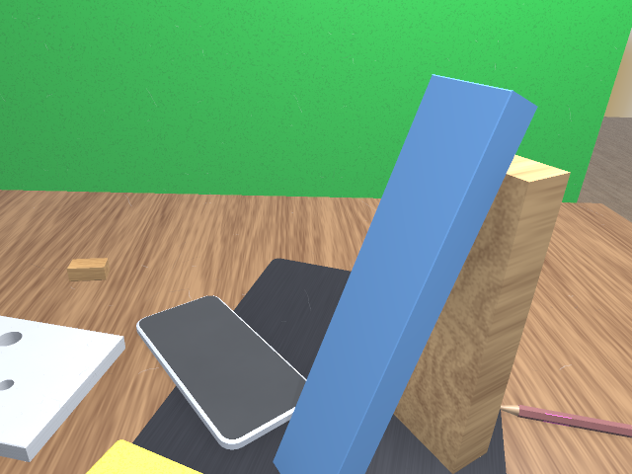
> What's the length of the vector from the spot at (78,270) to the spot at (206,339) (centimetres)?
16.6
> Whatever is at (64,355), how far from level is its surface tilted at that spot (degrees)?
0
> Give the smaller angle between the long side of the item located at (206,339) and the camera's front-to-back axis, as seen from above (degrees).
40
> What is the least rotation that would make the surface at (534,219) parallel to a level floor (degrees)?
90
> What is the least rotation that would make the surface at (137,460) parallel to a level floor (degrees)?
0
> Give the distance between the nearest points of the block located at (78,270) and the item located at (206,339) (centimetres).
9.0
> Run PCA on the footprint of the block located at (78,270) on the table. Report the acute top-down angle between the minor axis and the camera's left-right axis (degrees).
79
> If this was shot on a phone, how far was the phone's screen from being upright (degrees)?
26
